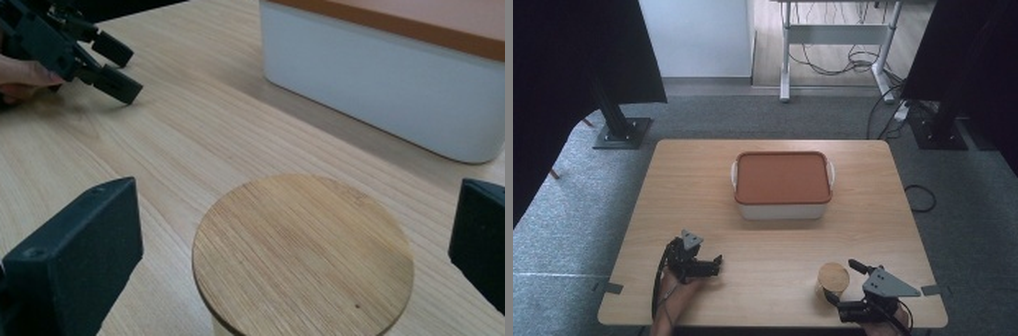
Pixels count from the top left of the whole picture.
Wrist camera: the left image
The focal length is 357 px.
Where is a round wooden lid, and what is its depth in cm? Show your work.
Position in the image: (302, 264)
Endpoints: (194, 265), (412, 265)
Apparent size = 412 − 194 = 218 px
Actual size ≈ 6.5 cm
Depth = focal length × actual size / apparent size = 357 × 6.5 / 218 = 10.6 cm
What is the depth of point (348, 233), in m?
0.11
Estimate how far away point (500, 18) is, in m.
0.26
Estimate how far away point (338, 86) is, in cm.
31.5
